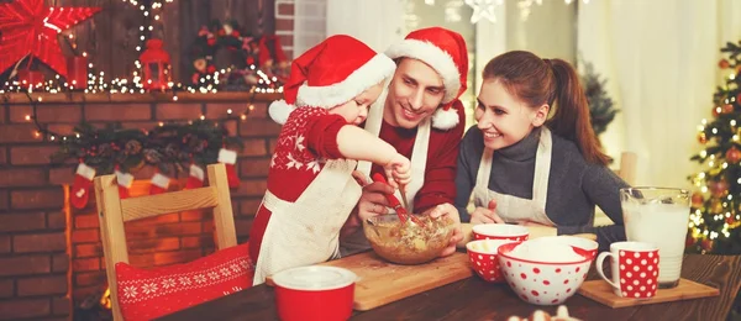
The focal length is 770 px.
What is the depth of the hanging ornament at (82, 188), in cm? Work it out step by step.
Opposite edges: (87, 165), (75, 208)
Actual span ≈ 18.5 cm
Apparent span = √((87 - 75)² + (208 - 165)²) = 45 px
Depth = focal length · actual span / apparent span = 770 · 18.5 / 45 = 316.6 cm
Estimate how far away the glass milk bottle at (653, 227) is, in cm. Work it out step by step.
Opposite edges: (660, 187), (660, 288)
Actual span ≈ 18.1 cm
Apparent span = 288 - 187 = 101 px
Depth = focal length · actual span / apparent span = 770 · 18.1 / 101 = 138.0 cm
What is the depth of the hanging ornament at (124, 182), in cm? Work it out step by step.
Opposite edges: (119, 170), (123, 198)
Actual span ≈ 11.7 cm
Apparent span = √((123 - 119)² + (198 - 170)²) = 28 px
Depth = focal length · actual span / apparent span = 770 · 11.7 / 28 = 321.8 cm
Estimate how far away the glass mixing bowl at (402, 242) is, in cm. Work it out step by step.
Opposite edges: (362, 229), (453, 231)
Actual span ≈ 18.0 cm
Apparent span = √((453 - 362)² + (231 - 229)²) = 91 px
Depth = focal length · actual span / apparent span = 770 · 18.0 / 91 = 152.3 cm
